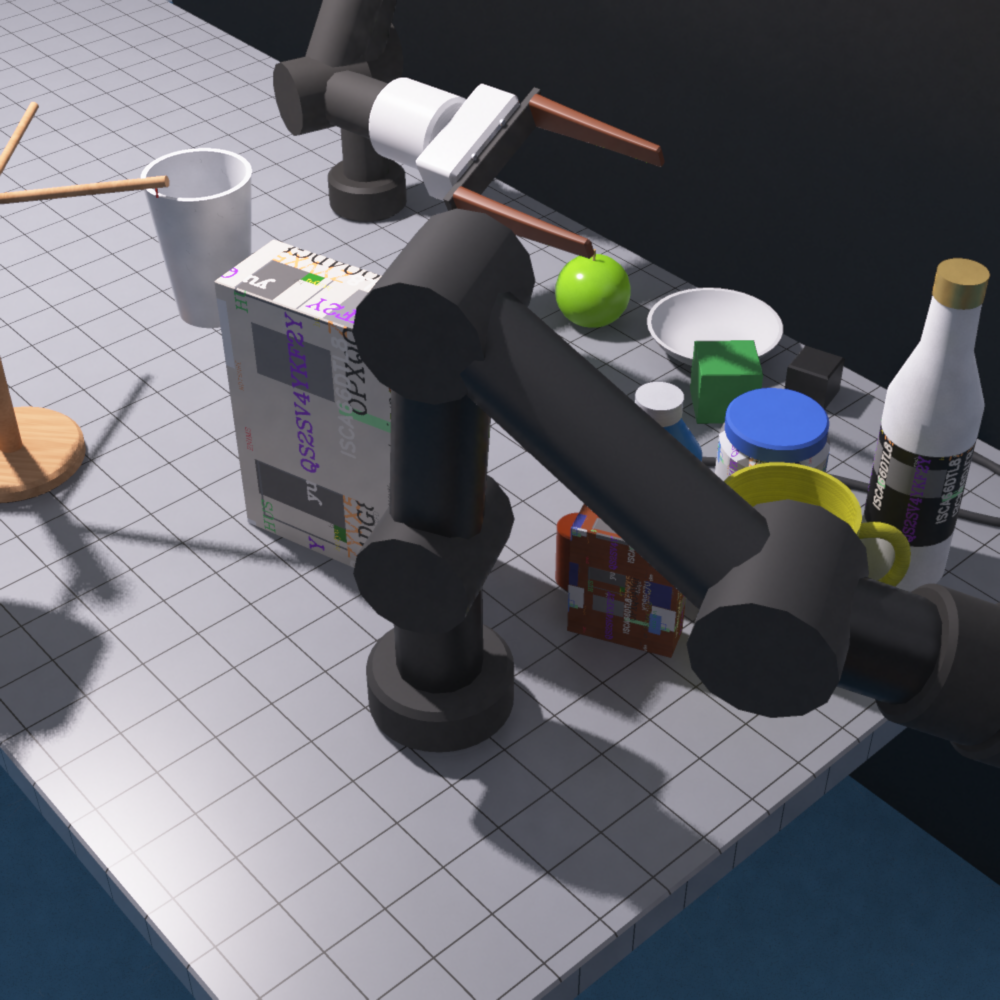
Looking at this photo, what's the depth of the bottle located at (929, 431)? Reply in plain English. Answer: I'd estimate 95.9 cm.
Tell me the distance from the viewpoint to the cup located at (201, 225). Reply in plain English. Answer: That's 99.6 cm.
Tell me whether the surface at (606, 546) is closer to the camera than the block located at (722, 376). True or false? Answer: true
What distance is the surface at (839, 796) from the camera at? Reply in plain English. Answer: 189.3 cm from the camera.
Which is closer: the surface at (907, 411), the surface at (224, 397)? Reply in plain English. Answer: The surface at (907, 411), it seems.
In this photo, does the surface at (467, 443) lie less than 200 cm from the point the shot was taken from? True or false? Answer: true
I want to know how far the surface at (946, 466) is from the camera. Reply in plain English. Answer: About 97.5 cm.
Let me check the distance from the block located at (722, 376) to the surface at (467, 443). Reply in plain English. Answer: Straight line: 40.1 cm.
